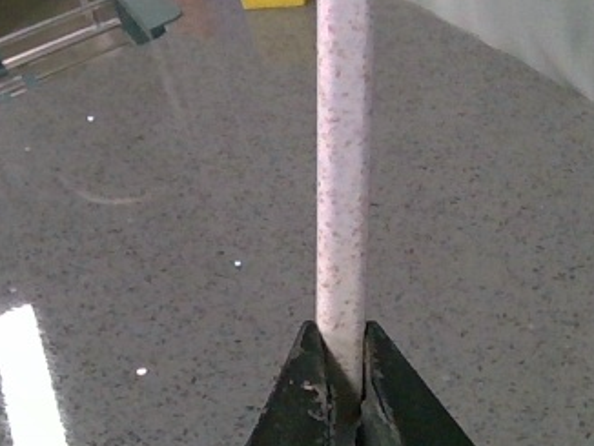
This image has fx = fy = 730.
Input: Please tell me the depth of point (359, 428) as seen from the camera. Report lengths in mm. Just the number.
Output: 88
Input: Could you estimate how far point (190, 75) is from the camera (mm)? Just the number.
Output: 596
Input: How much distance separates the camera from point (55, 357) (mm)? Just the number.
Output: 384
Input: If I drew a straight line from point (549, 93) to point (137, 188), how long would it be (mm)? Just the number.
Output: 279
Input: Estimate the camera's range to point (137, 188). Report lengths in mm. Just the number.
Output: 488
Input: Straight-line distance, point (520, 432) to point (190, 75) (mm)? Just the number.
Output: 402
Input: When you look at this photo, can you tell me which of the two, point (520, 432) or point (549, 93), is positioned farther away from the camera that took it?
Output: point (549, 93)
